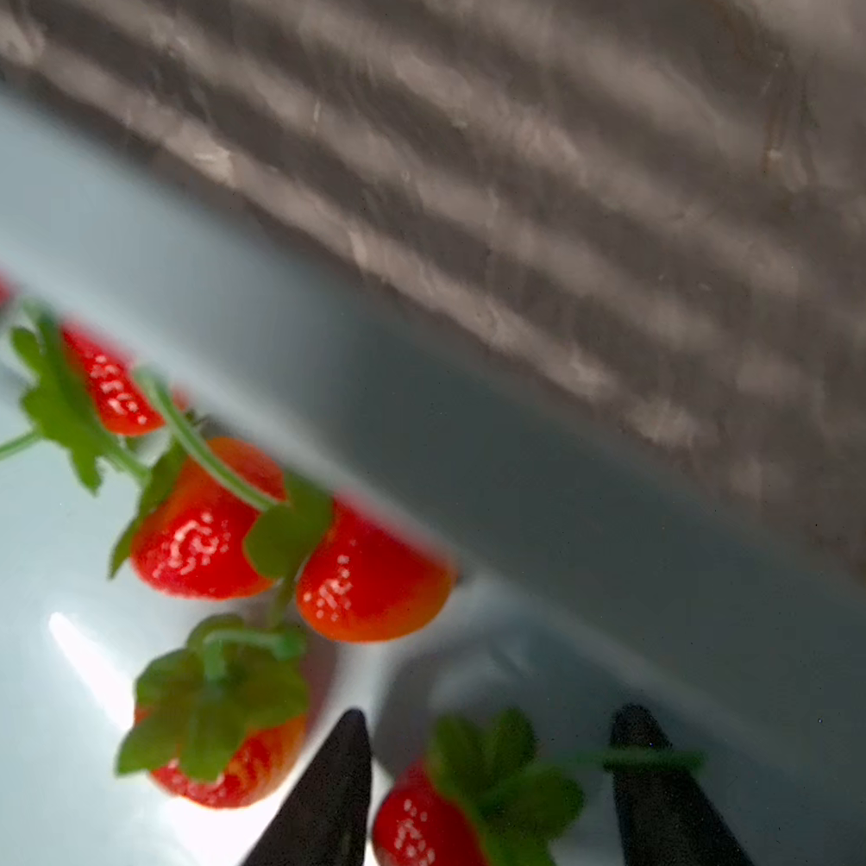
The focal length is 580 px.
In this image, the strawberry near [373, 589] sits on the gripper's left.
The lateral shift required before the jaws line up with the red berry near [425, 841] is one centimetre to the left.
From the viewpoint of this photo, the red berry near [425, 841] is nine centimetres away.
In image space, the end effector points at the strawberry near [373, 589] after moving up.
